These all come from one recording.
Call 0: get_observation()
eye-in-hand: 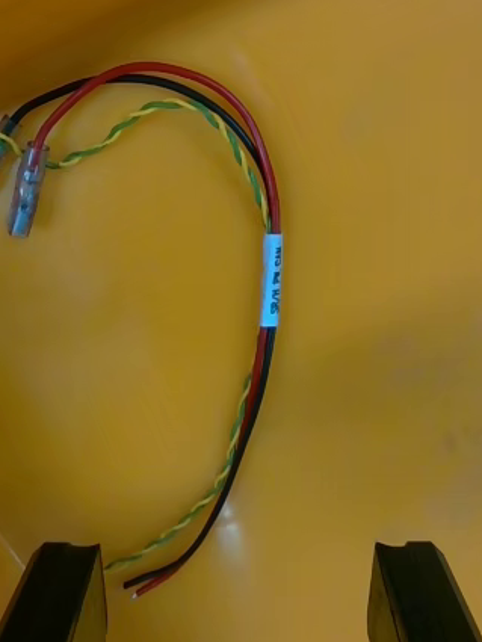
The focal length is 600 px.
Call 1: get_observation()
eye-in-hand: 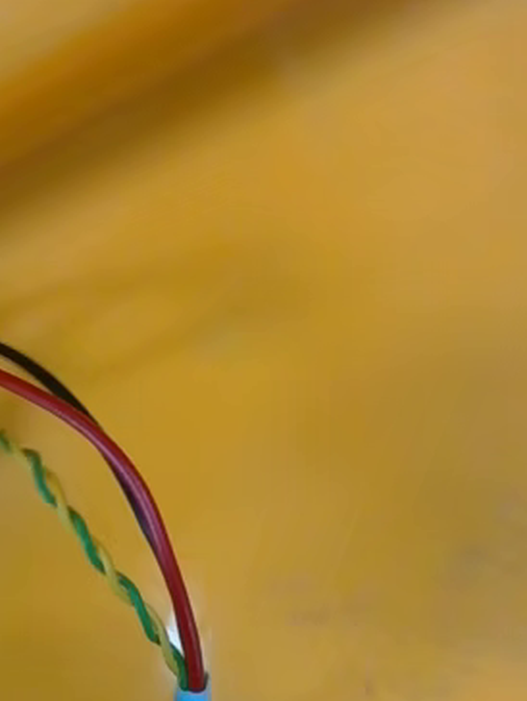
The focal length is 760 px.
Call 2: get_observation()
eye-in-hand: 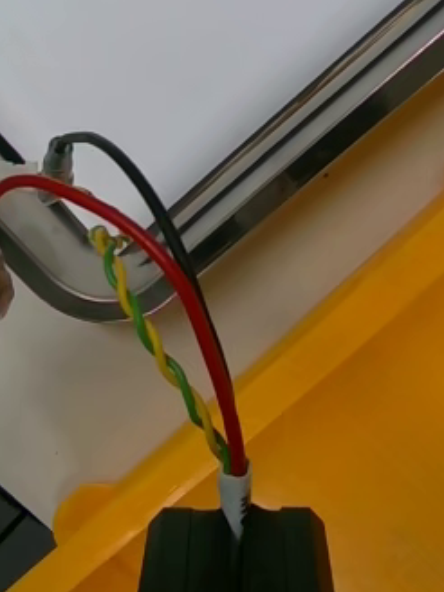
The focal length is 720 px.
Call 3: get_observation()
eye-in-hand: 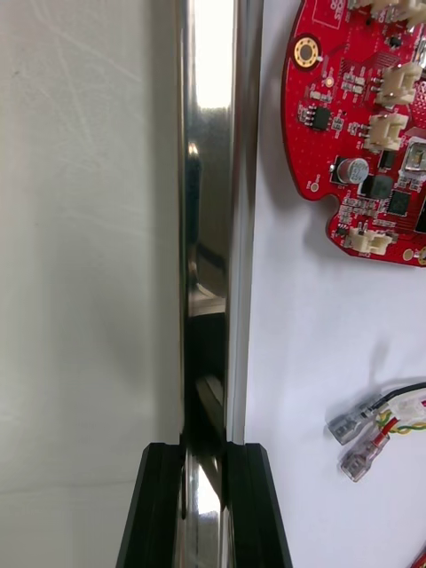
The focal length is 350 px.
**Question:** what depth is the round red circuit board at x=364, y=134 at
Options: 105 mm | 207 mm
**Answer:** 105 mm

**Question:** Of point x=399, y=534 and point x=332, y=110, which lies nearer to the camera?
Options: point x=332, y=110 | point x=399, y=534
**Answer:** point x=332, y=110

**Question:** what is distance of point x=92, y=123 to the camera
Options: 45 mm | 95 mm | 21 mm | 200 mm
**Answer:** 95 mm

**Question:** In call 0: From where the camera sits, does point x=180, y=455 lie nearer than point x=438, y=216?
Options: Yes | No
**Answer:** No

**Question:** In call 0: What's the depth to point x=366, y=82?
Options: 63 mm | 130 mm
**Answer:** 130 mm

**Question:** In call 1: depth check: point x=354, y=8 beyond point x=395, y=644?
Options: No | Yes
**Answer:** No

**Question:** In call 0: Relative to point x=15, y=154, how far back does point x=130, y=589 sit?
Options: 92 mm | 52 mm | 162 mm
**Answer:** 52 mm

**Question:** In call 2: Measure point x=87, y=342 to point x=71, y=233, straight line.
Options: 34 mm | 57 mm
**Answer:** 57 mm

